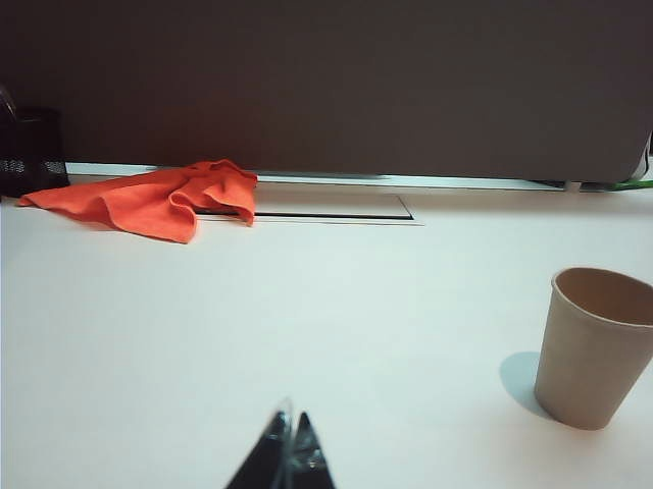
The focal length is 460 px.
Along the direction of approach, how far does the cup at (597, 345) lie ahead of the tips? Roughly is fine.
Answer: 0.16 m from the fingertips.
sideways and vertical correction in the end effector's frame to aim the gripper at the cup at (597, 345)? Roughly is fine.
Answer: It's 0.17 m right and 0.11 m down in the gripper's frame.
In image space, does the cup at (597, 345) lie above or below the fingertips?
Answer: In the image, the cup at (597, 345) is above the fingertips.
